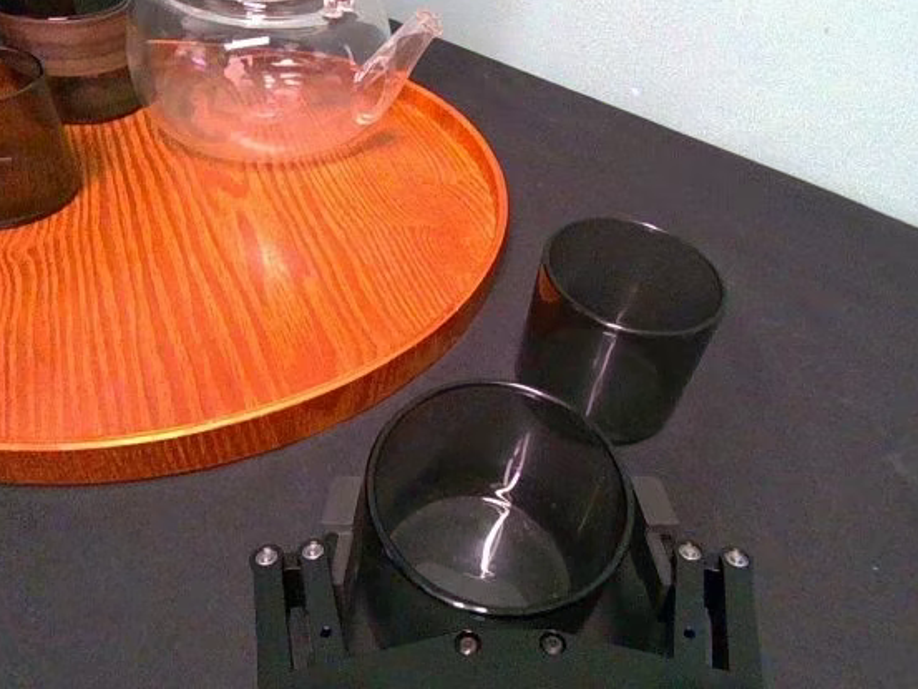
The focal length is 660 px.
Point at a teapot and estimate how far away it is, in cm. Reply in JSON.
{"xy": [264, 58], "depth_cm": 32.2}
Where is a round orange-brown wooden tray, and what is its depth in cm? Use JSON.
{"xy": [209, 311], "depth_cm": 26.9}
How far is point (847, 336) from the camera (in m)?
0.308
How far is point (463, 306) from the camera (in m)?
0.271
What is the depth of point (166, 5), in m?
0.325
